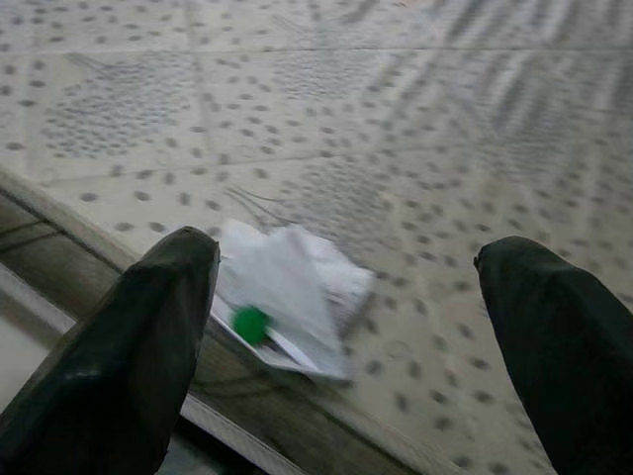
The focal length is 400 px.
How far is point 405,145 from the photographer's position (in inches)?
11.13

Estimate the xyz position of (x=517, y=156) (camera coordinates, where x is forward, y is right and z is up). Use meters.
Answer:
(0.296, 0.149, 0.056)

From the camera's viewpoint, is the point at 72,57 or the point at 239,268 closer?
the point at 239,268

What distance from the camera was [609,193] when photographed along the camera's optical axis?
0.295 m

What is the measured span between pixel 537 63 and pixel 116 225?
1.183 feet

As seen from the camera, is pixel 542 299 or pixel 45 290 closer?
pixel 542 299

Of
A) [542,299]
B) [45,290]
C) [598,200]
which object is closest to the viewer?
[542,299]

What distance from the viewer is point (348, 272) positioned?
0.666 feet

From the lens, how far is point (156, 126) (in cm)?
25.9

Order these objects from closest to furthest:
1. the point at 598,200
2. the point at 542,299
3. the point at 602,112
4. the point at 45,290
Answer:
the point at 542,299 → the point at 45,290 → the point at 598,200 → the point at 602,112

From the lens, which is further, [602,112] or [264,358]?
[602,112]

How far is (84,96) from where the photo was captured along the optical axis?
10.30 inches

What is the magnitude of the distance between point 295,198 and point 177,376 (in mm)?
180

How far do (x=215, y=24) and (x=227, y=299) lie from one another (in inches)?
8.93

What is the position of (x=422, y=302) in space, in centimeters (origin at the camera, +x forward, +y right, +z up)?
(23.0, 6.2, -3.9)

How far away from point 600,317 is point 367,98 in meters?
0.260

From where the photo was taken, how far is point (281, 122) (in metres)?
0.275

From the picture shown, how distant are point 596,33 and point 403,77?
9.07 inches

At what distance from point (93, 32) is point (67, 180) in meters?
0.128

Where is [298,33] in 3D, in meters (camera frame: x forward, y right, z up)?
(0.321, -0.013, 0.159)

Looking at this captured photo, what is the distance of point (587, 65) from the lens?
365 millimetres

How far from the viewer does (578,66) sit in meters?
0.361

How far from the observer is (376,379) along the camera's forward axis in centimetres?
20.8
